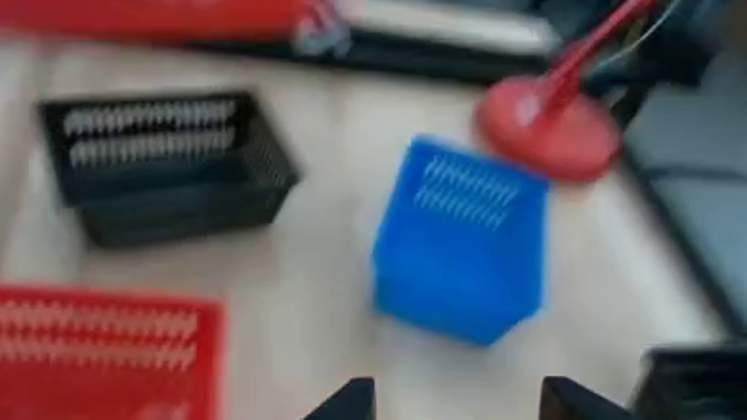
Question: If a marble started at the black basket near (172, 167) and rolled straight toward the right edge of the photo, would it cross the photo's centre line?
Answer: Yes.

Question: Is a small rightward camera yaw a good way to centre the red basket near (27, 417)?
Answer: No.

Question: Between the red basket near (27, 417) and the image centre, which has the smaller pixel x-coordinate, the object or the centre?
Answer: The object.

